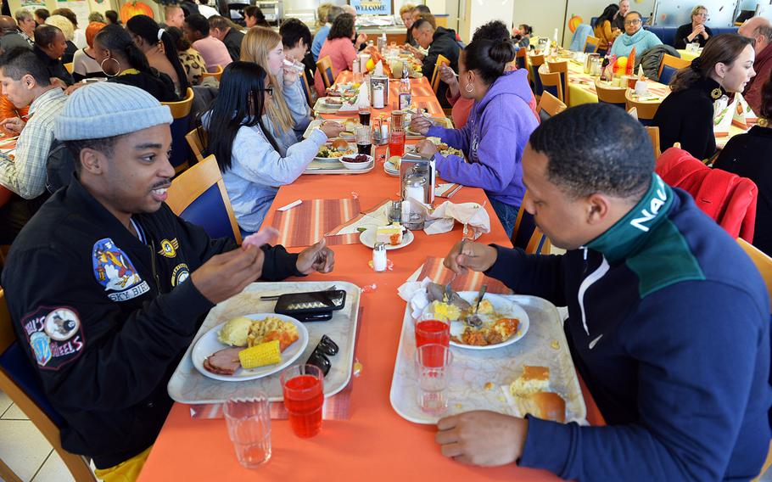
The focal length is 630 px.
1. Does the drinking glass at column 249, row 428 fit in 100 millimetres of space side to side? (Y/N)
Y.
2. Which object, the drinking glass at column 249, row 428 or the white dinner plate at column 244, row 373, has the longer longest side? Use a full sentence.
In the comparison of the drinking glass at column 249, row 428 and the white dinner plate at column 244, row 373, the larger is the white dinner plate.
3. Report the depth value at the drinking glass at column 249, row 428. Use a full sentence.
Along the camera's viewing axis, the drinking glass at column 249, row 428 is 1094 millimetres out.
